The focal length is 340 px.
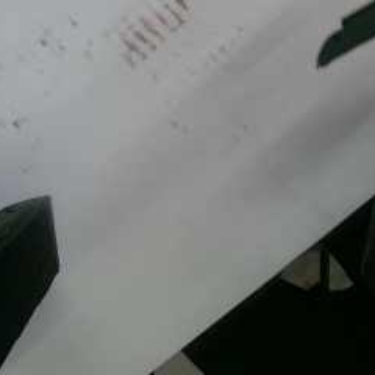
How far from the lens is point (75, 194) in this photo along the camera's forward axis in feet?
1.097

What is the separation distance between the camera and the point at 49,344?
0.356 m

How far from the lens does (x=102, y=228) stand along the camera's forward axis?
0.341 metres

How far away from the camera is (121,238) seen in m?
0.343

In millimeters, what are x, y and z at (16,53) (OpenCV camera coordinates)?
(-163, -127, 316)

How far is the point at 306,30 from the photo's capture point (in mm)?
330

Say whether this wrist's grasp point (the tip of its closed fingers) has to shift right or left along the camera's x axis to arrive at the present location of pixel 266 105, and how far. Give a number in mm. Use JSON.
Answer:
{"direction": "right", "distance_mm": 72}

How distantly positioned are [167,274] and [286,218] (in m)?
0.135

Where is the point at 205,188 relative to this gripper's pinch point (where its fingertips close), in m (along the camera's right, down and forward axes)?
(0.012, -0.007, 0.227)

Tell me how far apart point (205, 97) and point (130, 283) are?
203 millimetres

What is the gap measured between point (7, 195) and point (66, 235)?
0.229 feet

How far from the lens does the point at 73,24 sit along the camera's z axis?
12.38 inches

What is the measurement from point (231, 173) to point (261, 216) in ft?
0.175

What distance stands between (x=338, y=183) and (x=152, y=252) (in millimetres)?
202

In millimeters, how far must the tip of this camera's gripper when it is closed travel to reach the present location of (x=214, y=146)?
228

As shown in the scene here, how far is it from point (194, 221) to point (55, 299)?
16.7 cm

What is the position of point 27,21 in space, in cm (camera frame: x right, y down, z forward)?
(-15.1, -15.7, 31.2)

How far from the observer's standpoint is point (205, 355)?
485mm

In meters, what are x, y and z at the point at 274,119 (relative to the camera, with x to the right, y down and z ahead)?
(0.085, -0.067, 0.337)

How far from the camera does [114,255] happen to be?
345 mm

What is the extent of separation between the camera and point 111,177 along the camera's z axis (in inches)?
13.15

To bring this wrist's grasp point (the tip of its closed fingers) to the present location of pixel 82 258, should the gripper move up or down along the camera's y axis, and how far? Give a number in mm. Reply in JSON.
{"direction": "down", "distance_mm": 65}
